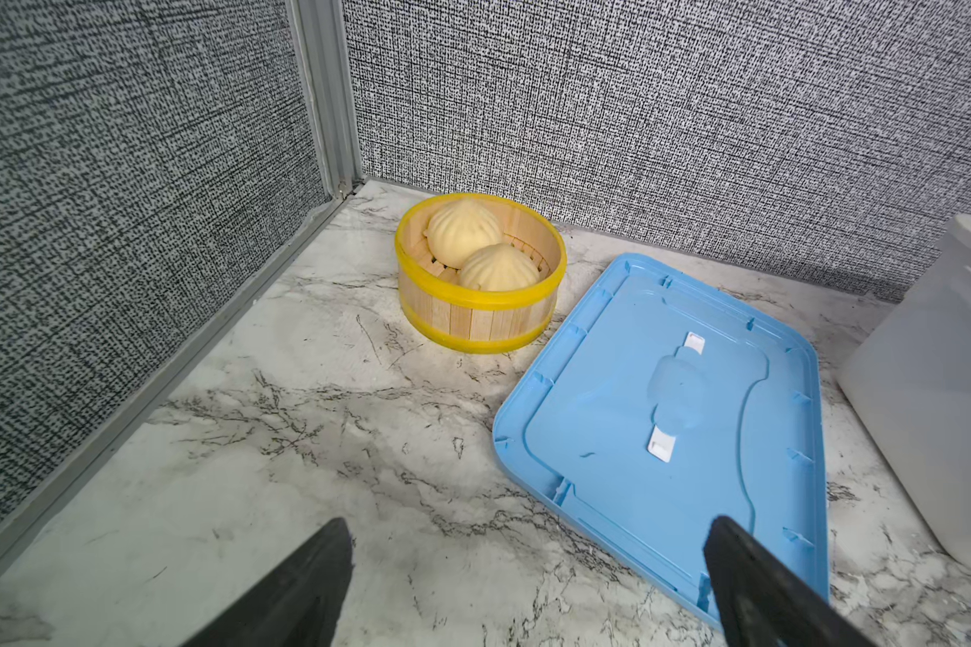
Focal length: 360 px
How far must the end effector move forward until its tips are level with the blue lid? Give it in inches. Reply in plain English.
Something like 7.1 inches.
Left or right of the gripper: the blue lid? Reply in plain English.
I'm going with right.
